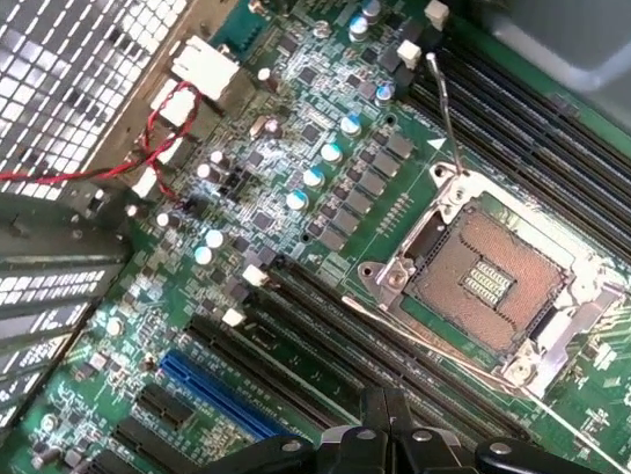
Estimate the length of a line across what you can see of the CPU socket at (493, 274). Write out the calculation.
Actual span ~ 7.7 cm
Edge pixels: (440, 347), (540, 211)
Span in the image = sqrt((540 - 440)**2 + (347 - 211)**2) = 169 px
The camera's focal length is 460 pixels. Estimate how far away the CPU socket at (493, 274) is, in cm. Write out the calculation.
Distance from the camera = focal length * actual span / span in the image = 460 * 7.7 / 169 = 21.0 cm
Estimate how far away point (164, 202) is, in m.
0.21
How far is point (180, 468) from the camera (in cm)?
21.5
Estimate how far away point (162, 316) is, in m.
0.22
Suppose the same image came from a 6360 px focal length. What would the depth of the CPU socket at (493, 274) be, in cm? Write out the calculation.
Distance from the camera = focal length * actual span / span in the image = 6360 * 7.7 / 169 = 289.8 cm
